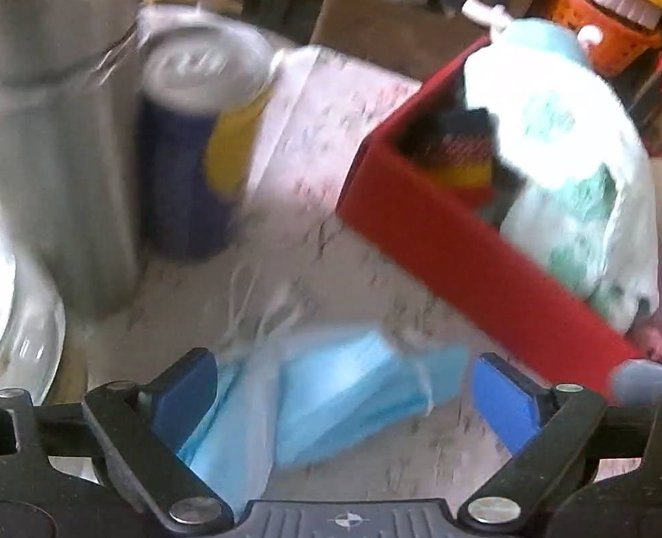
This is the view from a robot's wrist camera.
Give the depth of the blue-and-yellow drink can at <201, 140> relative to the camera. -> 17.3cm
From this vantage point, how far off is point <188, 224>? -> 21.9cm
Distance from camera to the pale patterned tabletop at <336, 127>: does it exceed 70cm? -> nope
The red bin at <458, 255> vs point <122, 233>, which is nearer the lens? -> point <122, 233>
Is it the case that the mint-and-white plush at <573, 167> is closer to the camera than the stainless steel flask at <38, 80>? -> nope
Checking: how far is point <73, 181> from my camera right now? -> 14.2cm
